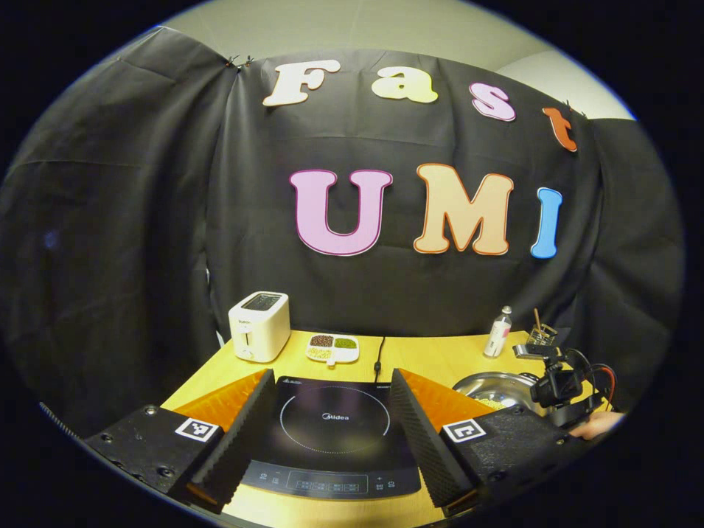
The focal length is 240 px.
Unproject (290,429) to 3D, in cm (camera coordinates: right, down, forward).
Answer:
(-9.5, 31.1, 28.8)

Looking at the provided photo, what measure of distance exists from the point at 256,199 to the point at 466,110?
2.638 ft

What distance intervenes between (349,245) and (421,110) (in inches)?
22.29

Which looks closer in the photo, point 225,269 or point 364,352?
point 364,352

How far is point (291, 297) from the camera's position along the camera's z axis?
755mm

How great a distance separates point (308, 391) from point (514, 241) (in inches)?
30.53

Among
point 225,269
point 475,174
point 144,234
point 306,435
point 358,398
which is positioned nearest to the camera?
point 306,435

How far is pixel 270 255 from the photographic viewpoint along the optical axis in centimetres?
73.6

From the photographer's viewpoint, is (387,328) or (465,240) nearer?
(465,240)

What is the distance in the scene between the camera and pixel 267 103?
637 millimetres

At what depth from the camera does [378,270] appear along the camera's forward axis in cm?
71.0

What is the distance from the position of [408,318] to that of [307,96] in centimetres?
93.7

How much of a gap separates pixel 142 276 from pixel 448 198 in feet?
3.005

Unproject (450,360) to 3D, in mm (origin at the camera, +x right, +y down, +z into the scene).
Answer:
(298, 324, 606)

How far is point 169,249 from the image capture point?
0.575m

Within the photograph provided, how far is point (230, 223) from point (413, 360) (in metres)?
0.771

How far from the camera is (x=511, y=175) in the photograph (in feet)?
1.946

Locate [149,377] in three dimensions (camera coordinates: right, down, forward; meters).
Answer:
(-0.616, 0.399, 0.436)

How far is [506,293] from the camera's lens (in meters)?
0.713

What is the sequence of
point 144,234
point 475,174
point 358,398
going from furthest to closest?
point 475,174 > point 144,234 > point 358,398

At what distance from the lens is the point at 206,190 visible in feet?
2.319

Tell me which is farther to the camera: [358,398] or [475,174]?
[475,174]

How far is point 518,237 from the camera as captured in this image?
646 millimetres
